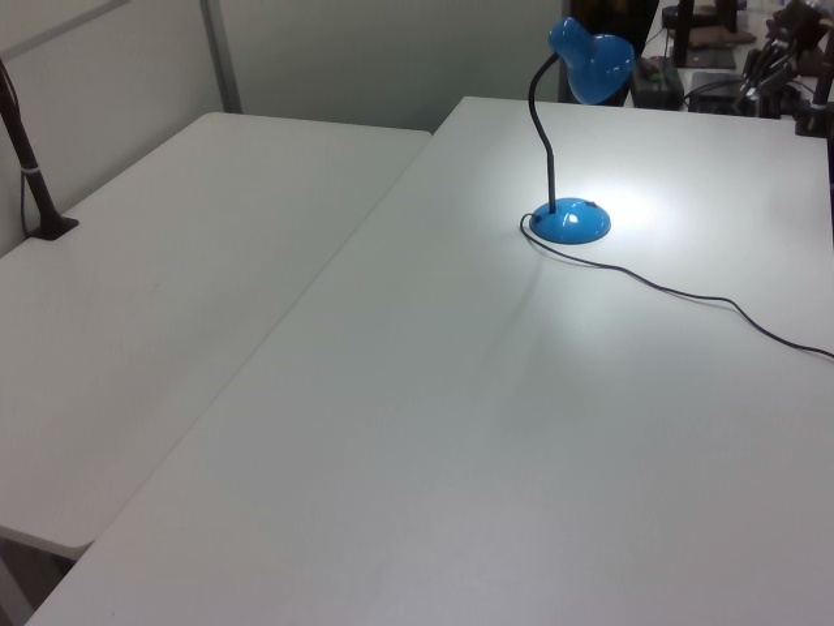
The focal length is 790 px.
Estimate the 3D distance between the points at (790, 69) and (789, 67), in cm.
0.5
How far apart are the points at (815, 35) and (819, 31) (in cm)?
0.8
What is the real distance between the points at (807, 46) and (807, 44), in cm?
0.2
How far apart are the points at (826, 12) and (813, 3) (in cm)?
2.4
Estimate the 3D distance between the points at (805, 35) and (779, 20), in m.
0.049
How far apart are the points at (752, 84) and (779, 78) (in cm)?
4.8
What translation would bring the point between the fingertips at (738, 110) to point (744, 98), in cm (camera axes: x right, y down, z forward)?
0.4, -1.5, -1.6
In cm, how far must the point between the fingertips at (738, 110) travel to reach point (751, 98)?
2.9
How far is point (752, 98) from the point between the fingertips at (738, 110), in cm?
2.9
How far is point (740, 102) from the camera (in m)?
1.299
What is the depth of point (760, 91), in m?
1.283
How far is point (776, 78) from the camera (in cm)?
124.7
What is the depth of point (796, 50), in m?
1.239
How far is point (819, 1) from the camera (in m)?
1.209
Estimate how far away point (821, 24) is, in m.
1.227
